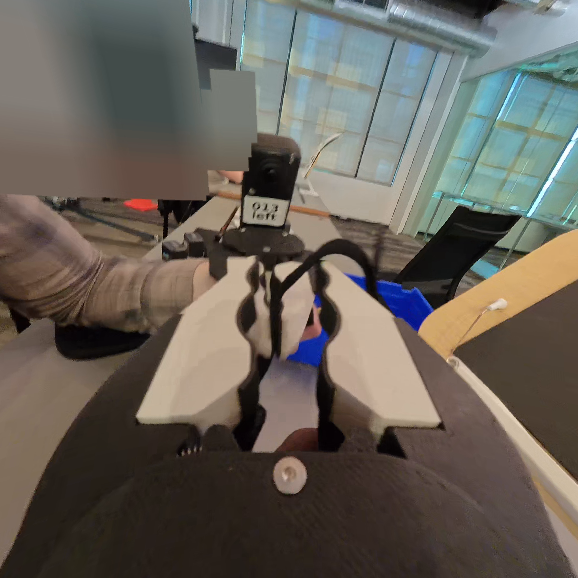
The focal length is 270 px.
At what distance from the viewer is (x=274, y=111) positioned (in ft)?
14.49

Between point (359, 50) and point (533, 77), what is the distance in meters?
2.66

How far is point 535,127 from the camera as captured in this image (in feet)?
14.60

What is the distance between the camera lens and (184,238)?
892 mm

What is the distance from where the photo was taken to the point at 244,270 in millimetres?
119

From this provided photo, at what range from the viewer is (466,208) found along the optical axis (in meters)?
1.00

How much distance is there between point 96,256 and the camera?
14.79 inches

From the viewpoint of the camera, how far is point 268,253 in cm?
22.6

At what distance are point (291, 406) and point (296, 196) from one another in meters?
1.97

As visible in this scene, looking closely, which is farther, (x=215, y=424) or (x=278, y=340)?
(x=278, y=340)

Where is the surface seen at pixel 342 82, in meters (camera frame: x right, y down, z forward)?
(0.840, -3.249, 4.301)

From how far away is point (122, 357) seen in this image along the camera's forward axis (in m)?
0.40

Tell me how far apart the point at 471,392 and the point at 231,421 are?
0.06 meters

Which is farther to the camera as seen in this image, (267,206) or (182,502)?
(267,206)

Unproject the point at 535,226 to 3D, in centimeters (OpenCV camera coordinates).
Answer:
(424.1, -108.1, 473.2)

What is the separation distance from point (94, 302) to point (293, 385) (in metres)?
0.30

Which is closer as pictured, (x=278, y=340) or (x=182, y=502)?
(x=182, y=502)

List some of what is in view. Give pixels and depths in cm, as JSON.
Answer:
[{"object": "black chair", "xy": [455, 243], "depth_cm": 112.0}, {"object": "strap", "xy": [342, 246], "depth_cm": 14.2}]
